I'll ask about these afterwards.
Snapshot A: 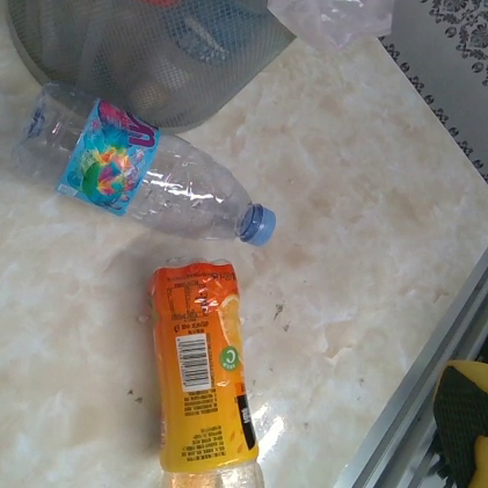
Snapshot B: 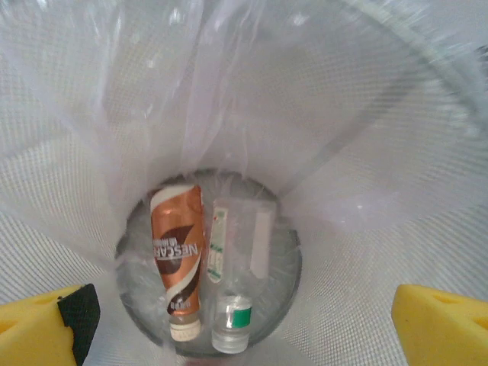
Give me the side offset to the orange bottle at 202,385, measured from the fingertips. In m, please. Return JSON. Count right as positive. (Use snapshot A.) {"right_m": -0.004}
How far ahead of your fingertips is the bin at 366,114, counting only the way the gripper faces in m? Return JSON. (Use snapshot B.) {"result_m": 0.093}
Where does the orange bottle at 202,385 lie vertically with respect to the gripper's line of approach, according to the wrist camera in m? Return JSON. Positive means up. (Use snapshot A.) {"up_m": -0.143}
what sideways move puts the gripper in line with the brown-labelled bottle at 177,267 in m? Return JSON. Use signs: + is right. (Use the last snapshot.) {"right_m": -0.068}
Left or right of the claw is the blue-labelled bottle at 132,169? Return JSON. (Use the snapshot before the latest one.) {"result": "left"}
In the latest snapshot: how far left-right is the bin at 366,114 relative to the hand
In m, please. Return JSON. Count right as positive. {"right_m": 0.066}
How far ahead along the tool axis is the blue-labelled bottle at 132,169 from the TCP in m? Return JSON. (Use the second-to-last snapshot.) {"result_m": 0.210}
